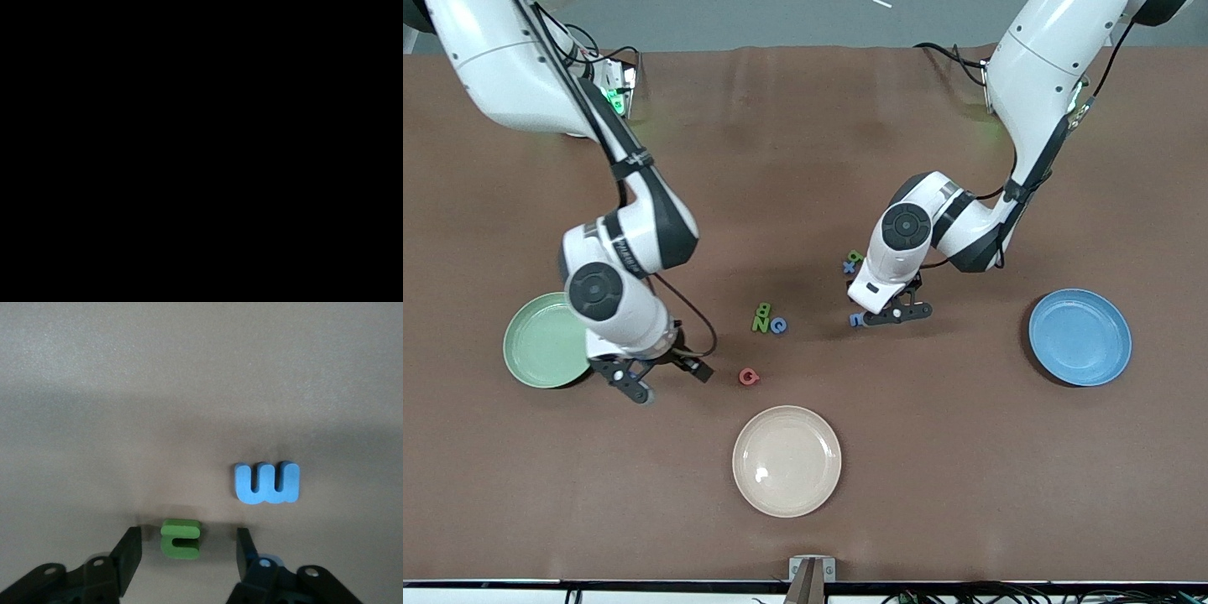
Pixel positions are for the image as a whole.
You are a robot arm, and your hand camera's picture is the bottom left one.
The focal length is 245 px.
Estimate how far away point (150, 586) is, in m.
0.164
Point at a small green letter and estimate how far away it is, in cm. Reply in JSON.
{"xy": [181, 539], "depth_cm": 15.5}
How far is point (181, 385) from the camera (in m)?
0.136
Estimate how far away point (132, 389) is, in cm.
13.6
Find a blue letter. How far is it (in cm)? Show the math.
Location: (267, 483)
Edges: (234, 483), (299, 481)
Span in pixels = √((299 − 234)² + (483 − 481)²) = 65 px
Physical span ≈ 3.7 cm
Depth = focal length × physical span / span in pixels = 245 × 3.7 / 65 = 13.9 cm
